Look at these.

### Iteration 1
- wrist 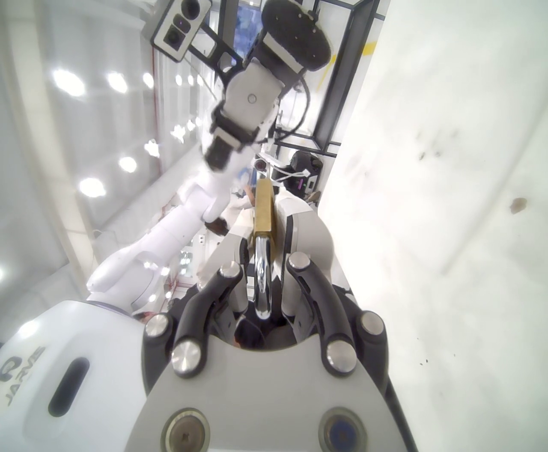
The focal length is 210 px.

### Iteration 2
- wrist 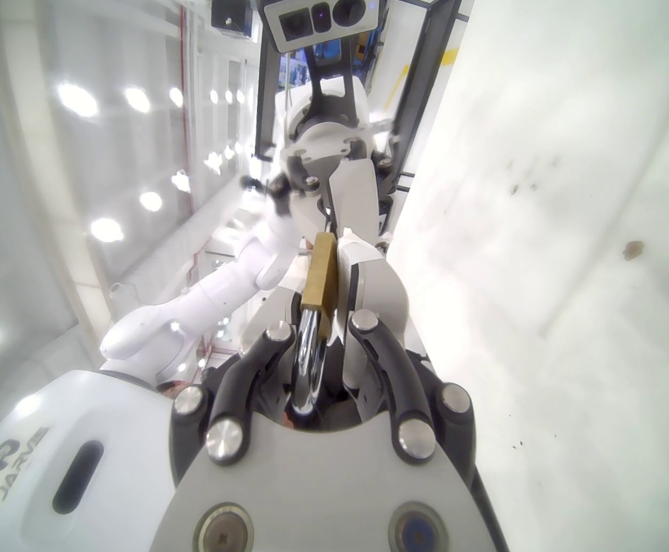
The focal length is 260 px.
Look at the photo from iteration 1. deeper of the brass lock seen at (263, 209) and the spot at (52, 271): The spot at (52, 271)
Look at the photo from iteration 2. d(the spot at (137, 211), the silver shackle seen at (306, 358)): 198.3 inches
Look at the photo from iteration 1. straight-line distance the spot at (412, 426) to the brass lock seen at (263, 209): 11.9 inches
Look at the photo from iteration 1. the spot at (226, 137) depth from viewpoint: 8.4 inches
